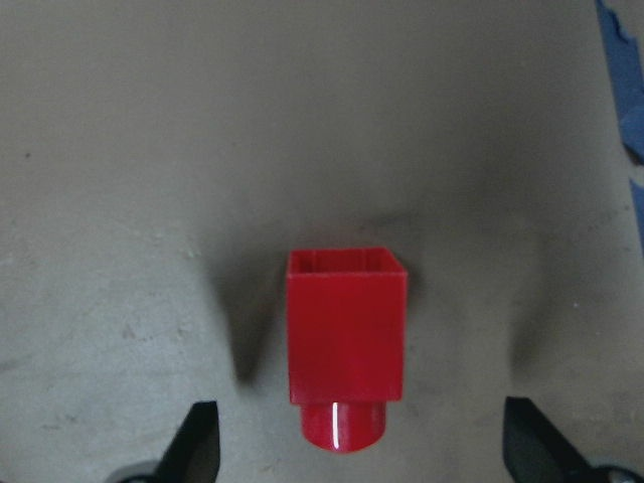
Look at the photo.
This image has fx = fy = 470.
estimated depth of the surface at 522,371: 163 millimeters
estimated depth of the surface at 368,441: 135 millimeters
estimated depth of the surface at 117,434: 163 millimeters
